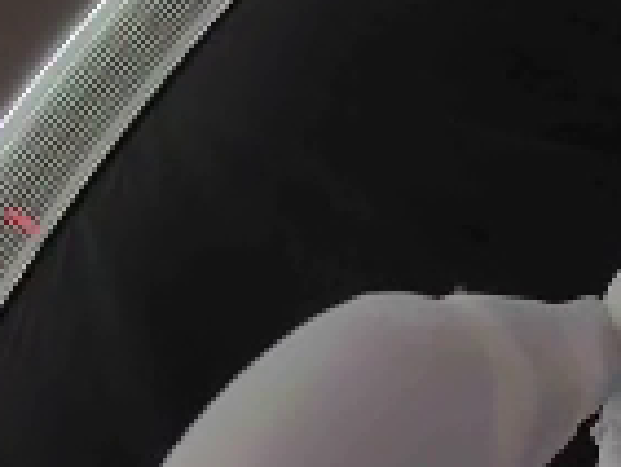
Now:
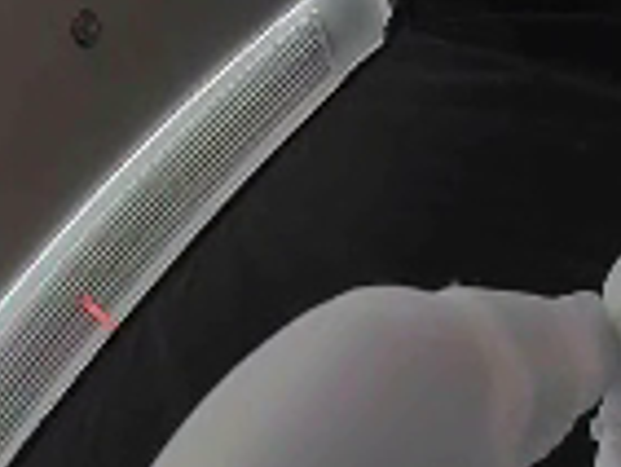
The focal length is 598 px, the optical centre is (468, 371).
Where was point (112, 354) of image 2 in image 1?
[44, 266]
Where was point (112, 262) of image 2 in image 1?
[38, 172]
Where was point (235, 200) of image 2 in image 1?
[161, 94]
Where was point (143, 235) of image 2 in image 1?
[68, 141]
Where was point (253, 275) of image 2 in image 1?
[181, 169]
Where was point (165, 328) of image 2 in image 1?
[95, 232]
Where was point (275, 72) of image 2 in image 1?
out of view
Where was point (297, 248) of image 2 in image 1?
[224, 138]
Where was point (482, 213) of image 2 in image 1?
[409, 88]
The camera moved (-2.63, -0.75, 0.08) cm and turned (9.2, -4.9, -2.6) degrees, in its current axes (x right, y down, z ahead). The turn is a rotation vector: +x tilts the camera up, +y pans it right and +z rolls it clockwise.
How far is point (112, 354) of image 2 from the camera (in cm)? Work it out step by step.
Same point in image 1: (44, 266)
Lens distortion: too large to triangulate
Depth ~ 123.7 cm
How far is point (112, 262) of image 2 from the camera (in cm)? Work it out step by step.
Same point in image 1: (38, 172)
Lens distortion: too large to triangulate
Depth ~ 124.0 cm
